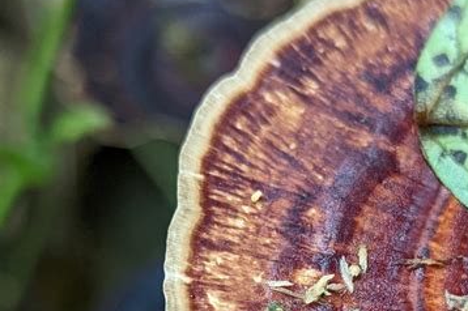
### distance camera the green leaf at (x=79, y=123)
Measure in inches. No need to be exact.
9 inches

